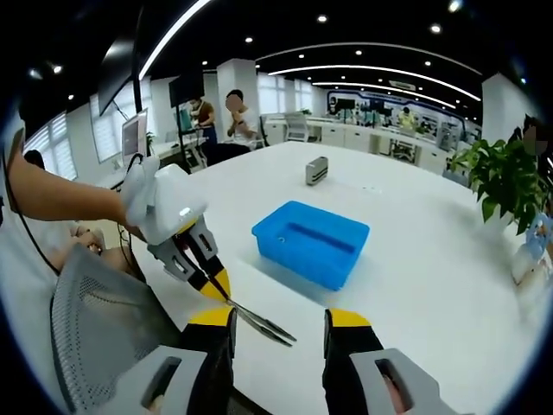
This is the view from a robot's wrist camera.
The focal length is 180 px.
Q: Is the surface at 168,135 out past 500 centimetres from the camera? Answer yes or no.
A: no
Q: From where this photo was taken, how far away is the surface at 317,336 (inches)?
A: 7.6 inches
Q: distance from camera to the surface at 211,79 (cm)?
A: 319.4 centimetres
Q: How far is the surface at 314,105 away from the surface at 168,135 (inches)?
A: 173.9 inches
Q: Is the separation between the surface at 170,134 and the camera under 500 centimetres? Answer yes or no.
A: yes
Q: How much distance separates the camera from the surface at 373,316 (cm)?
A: 20.4 centimetres
